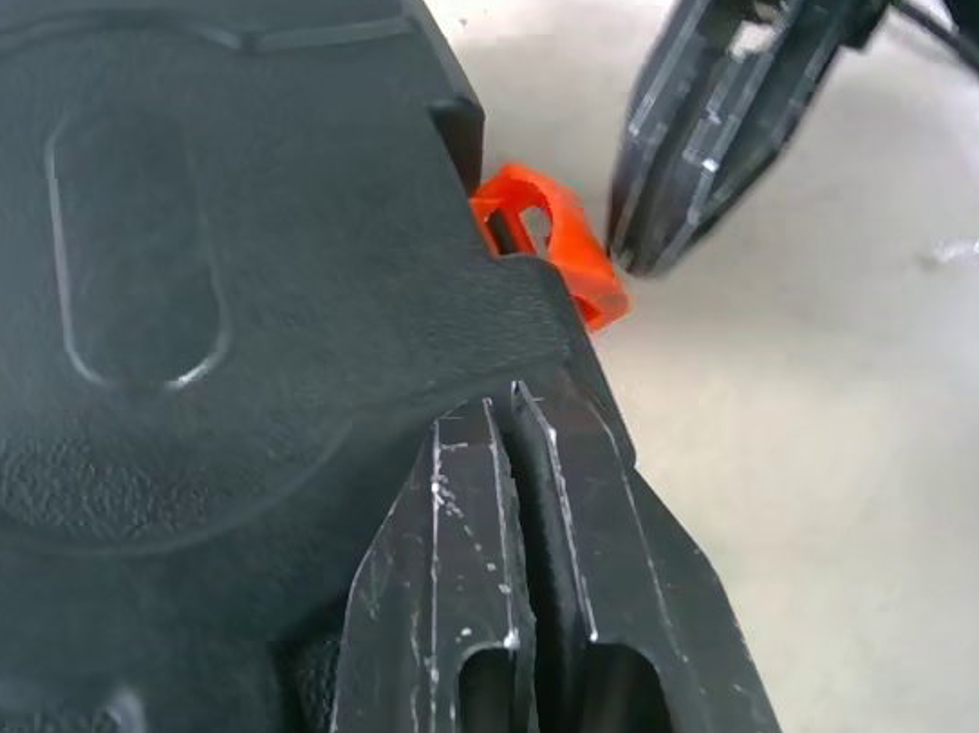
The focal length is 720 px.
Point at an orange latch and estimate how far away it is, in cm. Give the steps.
Pixel: (517, 190)
Endpoints: (485, 183), (629, 300)
Apparent size = sqrt((629 - 485)**2 + (300 - 183)**2) = 186 px
Real size ~ 3.8 cm
Depth = focal length * real size / apparent size = 720 * 3.8 / 186 = 14.7 cm
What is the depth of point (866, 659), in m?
0.136
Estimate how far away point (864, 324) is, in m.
0.177
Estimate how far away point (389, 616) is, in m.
0.060
